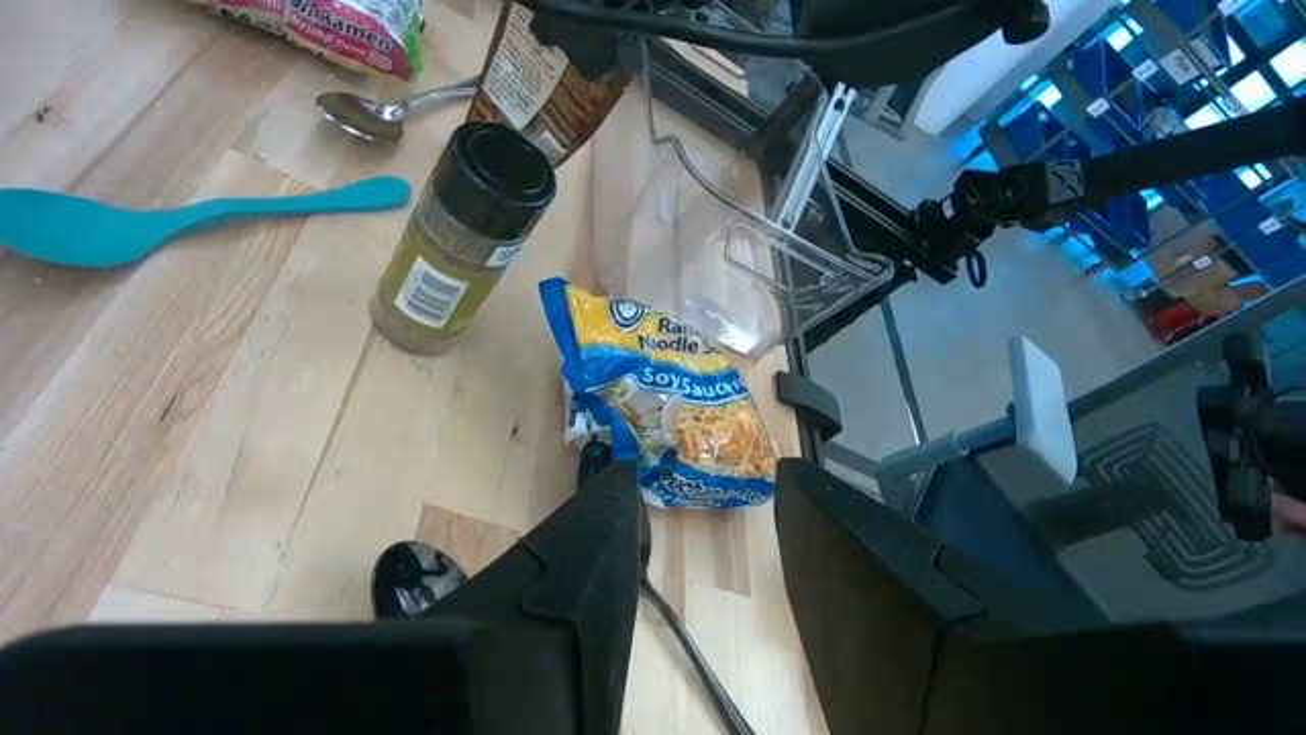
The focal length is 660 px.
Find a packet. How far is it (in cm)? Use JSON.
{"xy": [360, 31], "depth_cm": 36.1}
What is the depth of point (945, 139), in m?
4.314
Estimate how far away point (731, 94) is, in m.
0.639
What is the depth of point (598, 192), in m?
0.471
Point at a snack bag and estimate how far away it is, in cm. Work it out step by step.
Position in the image: (656, 380)
Edges: (586, 293), (742, 504)
Apparent size = √((742 - 586)² + (504 - 293)²) = 262 px
True size ≈ 13.8 cm
Distance = focal length · true size / apparent size = 660 · 13.8 / 262 = 34.8 cm
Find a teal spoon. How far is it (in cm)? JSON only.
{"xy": [62, 227], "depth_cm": 24.1}
